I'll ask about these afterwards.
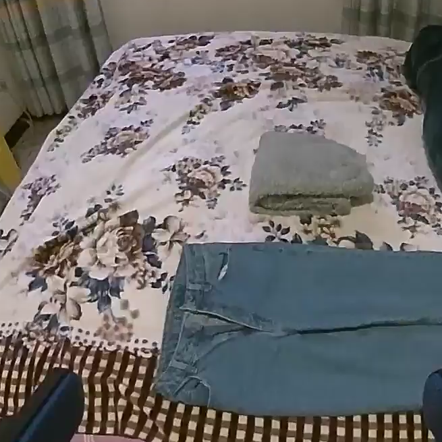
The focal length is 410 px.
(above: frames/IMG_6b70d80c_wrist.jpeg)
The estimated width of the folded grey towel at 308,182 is 294 millimetres.
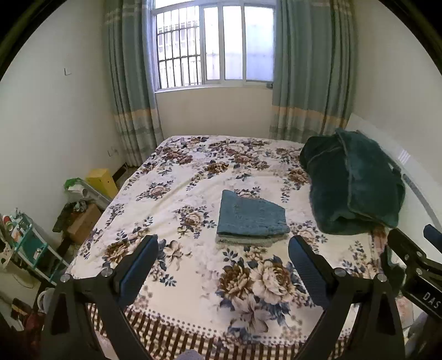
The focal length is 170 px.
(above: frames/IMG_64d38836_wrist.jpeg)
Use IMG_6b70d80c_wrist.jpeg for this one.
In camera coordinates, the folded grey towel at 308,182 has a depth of 952 millimetres.
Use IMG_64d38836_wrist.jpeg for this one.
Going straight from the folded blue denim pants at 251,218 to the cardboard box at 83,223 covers 1410 millimetres.
